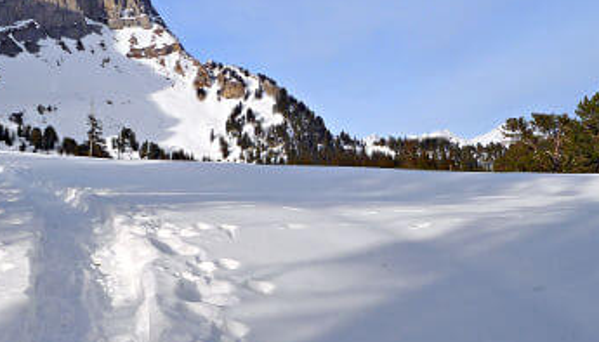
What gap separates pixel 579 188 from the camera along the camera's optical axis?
7.57 meters

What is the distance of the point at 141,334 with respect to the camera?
131 inches

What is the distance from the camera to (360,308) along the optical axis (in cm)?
343

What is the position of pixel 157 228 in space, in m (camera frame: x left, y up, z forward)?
(1.81, -0.72, 6.14)

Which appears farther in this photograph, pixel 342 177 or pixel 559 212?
pixel 342 177

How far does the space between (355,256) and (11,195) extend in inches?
290

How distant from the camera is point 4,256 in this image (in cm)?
479

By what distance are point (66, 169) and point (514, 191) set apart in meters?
13.0

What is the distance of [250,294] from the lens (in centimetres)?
382

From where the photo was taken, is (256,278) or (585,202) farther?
(585,202)

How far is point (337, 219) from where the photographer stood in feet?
20.3

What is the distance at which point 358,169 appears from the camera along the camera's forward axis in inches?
522

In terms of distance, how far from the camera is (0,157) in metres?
19.1

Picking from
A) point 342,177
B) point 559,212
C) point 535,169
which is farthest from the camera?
point 535,169

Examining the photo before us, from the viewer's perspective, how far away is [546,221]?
5183 mm

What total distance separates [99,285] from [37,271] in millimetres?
668

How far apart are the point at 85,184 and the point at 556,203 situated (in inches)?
385

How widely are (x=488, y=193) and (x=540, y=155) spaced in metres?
31.9

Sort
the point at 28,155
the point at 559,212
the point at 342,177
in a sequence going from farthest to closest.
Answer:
the point at 28,155 → the point at 342,177 → the point at 559,212

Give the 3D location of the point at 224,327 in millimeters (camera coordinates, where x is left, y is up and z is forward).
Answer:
(493, -1076, 3302)

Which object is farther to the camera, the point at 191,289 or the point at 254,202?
the point at 254,202

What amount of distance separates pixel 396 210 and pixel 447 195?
1.93 m

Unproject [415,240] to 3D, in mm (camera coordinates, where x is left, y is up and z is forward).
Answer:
(-1335, -754, 4977)
